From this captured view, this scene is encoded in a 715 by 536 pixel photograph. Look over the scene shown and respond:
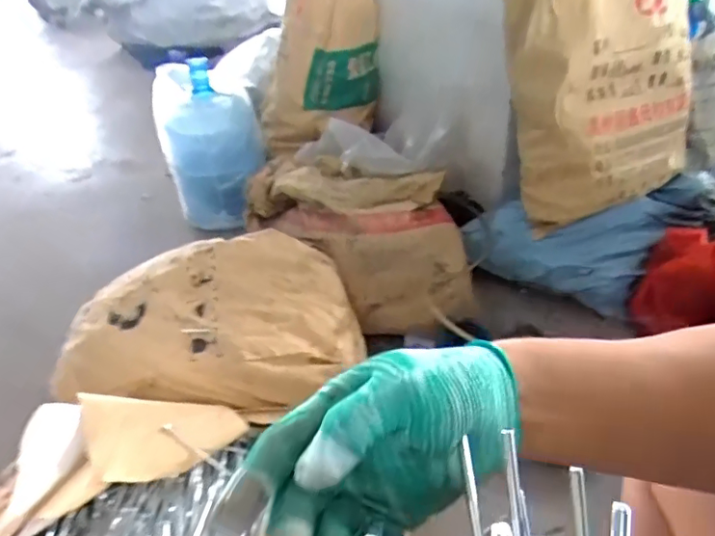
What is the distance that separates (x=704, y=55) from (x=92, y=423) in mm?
1485

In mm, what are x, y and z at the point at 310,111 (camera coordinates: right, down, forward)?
(-136, -456, 1560)

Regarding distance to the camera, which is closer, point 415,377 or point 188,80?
point 415,377

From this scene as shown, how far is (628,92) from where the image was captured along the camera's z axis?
1.063 m

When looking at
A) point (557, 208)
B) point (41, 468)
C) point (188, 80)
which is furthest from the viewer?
point (188, 80)

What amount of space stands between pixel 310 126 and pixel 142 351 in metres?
0.920

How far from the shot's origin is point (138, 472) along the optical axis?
0.768 m

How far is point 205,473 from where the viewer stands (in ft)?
2.798

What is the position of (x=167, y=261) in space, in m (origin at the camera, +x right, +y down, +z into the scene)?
(-0.361, -0.012, 1.016)

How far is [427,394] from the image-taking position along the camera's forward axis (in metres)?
0.260

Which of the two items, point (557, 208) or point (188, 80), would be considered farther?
point (188, 80)

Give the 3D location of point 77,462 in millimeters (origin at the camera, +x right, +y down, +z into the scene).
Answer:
(-394, 274, 755)

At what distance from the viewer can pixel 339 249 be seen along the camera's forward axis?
1059 millimetres

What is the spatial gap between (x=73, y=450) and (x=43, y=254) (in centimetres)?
142.5

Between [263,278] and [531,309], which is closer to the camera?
[263,278]

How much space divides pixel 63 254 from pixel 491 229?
1540mm

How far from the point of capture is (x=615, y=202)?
3.726ft

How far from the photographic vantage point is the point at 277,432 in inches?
10.46

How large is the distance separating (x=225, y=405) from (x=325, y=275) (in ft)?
0.972

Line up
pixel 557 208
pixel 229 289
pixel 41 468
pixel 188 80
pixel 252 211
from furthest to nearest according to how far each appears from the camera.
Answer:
pixel 188 80 → pixel 252 211 → pixel 557 208 → pixel 229 289 → pixel 41 468

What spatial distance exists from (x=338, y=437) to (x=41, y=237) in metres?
2.017

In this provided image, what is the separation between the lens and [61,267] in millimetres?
1953

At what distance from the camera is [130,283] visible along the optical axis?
102.2 cm
